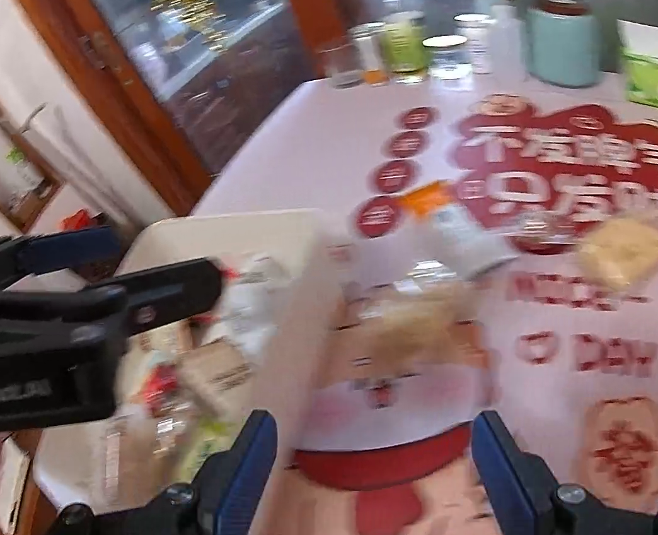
The depth of the surface at (x=443, y=145) is 17.8 in.
Of the surface at (x=181, y=145) and the surface at (x=217, y=335), the lower depth value goes to the surface at (x=217, y=335).
The surface at (x=384, y=498) appears at a camera distance of 9.2 in.
Of the surface at (x=522, y=187) and the surface at (x=302, y=467), the shallower in depth is the surface at (x=302, y=467).
Along the camera's viewing axis, the surface at (x=172, y=228) is 16.2 in out.
The real-world distance between the surface at (x=443, y=145) and the surface at (x=217, y=335) is approximately 13.7 in.
Taking depth into account, the surface at (x=384, y=498) and the surface at (x=302, y=467) are 2.8 in apart.
